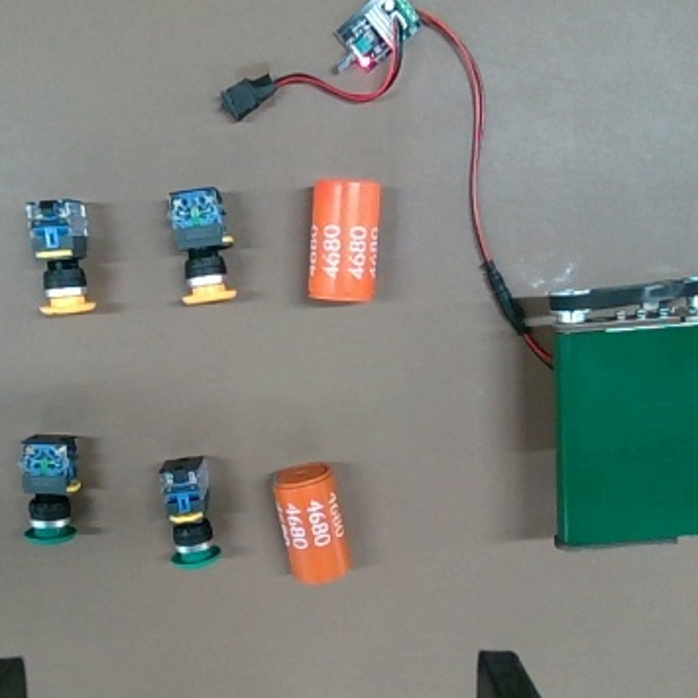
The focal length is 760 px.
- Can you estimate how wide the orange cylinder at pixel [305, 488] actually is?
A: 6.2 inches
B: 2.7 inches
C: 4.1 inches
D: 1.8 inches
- D: 1.8 inches
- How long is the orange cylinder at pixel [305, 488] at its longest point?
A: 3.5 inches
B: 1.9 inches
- A: 3.5 inches
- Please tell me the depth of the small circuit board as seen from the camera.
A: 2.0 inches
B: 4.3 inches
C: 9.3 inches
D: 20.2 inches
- D: 20.2 inches
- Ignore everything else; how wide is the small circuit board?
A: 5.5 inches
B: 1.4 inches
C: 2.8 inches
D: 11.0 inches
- B: 1.4 inches
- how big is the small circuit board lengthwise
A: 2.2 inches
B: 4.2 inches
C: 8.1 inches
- A: 2.2 inches
